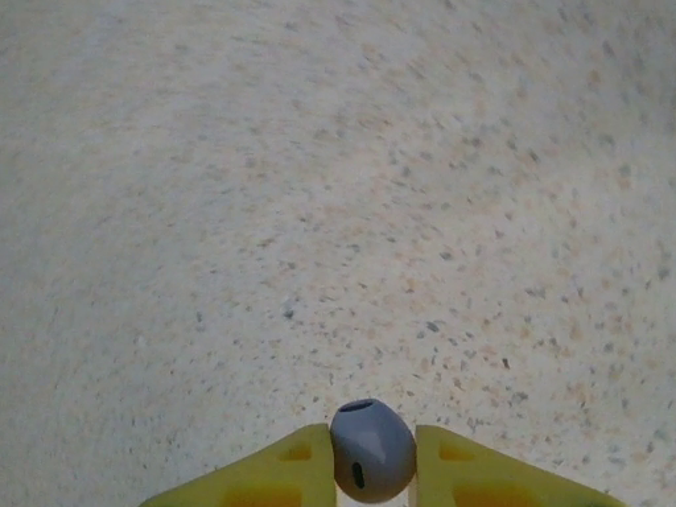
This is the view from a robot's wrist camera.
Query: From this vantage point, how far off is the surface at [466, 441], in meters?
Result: 0.08 meters
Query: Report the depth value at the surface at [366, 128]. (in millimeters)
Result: 204 millimeters
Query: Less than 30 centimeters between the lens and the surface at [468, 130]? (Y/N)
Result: Y
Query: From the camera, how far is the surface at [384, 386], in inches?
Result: 8 inches
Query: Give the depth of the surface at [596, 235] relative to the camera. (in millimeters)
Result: 152 millimeters
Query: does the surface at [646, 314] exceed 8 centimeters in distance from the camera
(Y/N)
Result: Y
